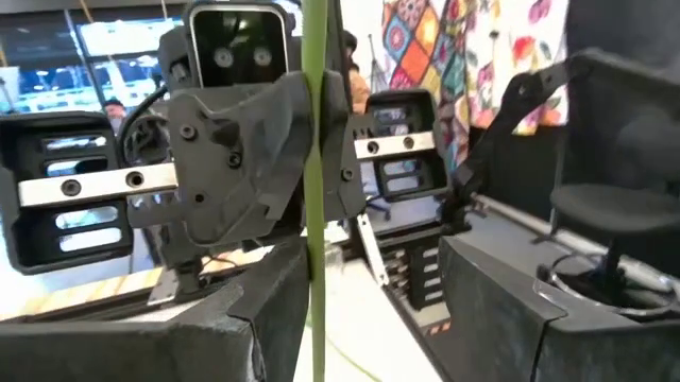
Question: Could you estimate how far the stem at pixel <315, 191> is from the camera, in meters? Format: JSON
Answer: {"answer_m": 0.104}

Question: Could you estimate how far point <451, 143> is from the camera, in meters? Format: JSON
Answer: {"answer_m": 2.936}

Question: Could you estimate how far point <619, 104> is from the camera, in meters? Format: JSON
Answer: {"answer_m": 1.724}

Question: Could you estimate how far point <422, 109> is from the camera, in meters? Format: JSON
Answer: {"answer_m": 0.190}

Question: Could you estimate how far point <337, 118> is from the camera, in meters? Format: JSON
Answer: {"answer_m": 0.096}

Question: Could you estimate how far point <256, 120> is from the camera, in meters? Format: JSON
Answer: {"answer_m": 0.115}

